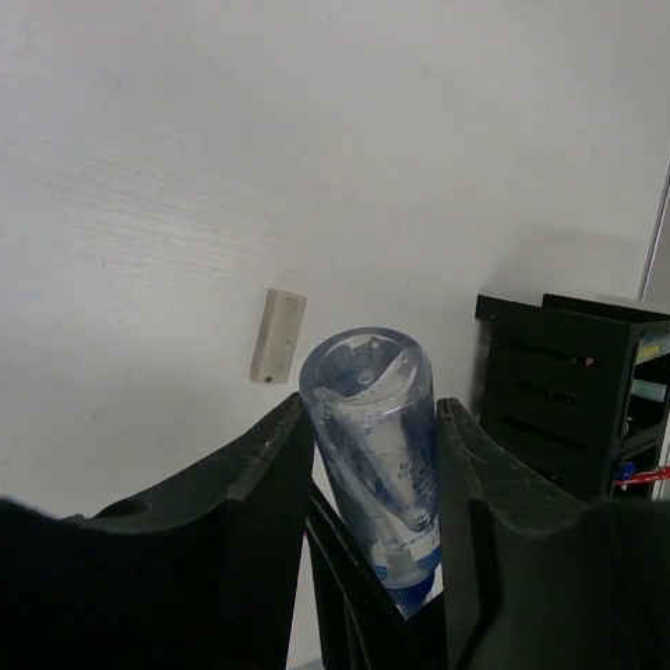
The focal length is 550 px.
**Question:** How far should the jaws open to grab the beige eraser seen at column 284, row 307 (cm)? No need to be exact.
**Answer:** 2

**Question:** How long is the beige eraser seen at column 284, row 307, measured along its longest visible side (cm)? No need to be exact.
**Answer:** 5

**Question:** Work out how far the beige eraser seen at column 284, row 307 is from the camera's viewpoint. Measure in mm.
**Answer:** 312

